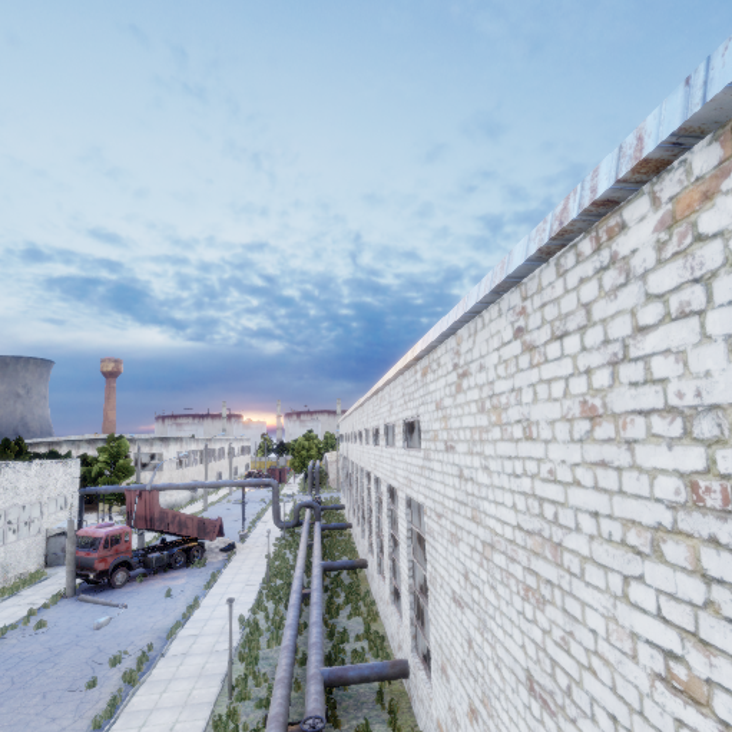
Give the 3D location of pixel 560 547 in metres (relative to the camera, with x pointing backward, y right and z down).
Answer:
(-5.38, 2.39, 2.23)

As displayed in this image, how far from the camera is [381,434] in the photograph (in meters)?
21.2

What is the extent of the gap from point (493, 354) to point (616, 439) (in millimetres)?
3309

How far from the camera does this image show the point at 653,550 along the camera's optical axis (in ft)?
12.6

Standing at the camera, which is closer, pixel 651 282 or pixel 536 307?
pixel 651 282

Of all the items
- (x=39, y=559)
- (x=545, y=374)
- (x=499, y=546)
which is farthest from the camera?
(x=39, y=559)

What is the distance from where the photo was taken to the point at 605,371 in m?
4.53

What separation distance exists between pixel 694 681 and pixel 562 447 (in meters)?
2.48

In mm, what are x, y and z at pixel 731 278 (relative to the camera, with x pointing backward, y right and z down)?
(-3106, 2578, -609)

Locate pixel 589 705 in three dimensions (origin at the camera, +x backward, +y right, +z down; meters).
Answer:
(-4.78, 2.47, 3.74)

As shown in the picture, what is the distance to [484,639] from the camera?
7968 mm

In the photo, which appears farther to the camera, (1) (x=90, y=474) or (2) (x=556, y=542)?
(1) (x=90, y=474)

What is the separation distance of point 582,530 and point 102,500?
5055 centimetres

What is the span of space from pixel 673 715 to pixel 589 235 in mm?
4477

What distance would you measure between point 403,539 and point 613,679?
474 inches

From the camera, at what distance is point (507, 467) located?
273 inches

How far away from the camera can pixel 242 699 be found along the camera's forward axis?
1569 cm

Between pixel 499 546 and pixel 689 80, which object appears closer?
pixel 689 80

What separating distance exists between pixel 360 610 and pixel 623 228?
23.1 metres

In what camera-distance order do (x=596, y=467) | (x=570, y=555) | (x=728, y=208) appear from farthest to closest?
(x=570, y=555)
(x=596, y=467)
(x=728, y=208)

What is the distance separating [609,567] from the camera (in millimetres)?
4442

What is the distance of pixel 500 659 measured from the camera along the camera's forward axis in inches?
286

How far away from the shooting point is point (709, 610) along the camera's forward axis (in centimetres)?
325
